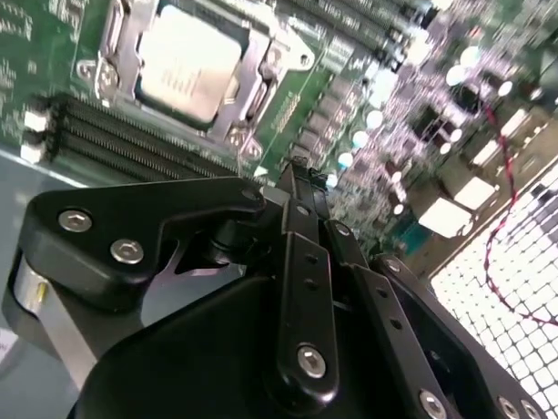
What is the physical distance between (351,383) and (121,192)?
0.214ft

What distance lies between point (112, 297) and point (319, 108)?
142 millimetres

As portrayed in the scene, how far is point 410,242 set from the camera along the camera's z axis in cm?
22.5

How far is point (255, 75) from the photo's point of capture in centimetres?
17.3

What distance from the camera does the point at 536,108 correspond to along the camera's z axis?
17.2cm

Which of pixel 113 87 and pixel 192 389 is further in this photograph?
pixel 113 87

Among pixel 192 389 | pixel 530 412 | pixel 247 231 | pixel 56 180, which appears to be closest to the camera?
pixel 192 389

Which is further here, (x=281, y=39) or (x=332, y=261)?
(x=281, y=39)

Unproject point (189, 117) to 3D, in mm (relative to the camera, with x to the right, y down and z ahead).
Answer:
(-46, -48, 185)

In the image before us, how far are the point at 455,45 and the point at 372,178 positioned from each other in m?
0.078

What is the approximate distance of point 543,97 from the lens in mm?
172

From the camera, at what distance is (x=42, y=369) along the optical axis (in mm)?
132

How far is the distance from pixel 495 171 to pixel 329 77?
98 mm

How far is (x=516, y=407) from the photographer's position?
79 mm

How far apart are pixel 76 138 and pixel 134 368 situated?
0.179 meters

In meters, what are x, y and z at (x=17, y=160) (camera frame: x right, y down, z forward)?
(-0.148, -0.028, 0.199)

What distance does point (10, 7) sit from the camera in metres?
0.163

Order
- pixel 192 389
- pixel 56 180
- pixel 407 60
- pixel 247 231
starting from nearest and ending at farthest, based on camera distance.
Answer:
pixel 192 389, pixel 247 231, pixel 407 60, pixel 56 180

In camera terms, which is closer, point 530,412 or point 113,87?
point 530,412

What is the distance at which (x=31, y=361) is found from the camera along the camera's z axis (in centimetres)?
13.2

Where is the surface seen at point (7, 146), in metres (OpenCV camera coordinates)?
(-0.156, -0.036, 0.202)

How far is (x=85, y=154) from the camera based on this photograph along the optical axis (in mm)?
202

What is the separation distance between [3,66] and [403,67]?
196 millimetres
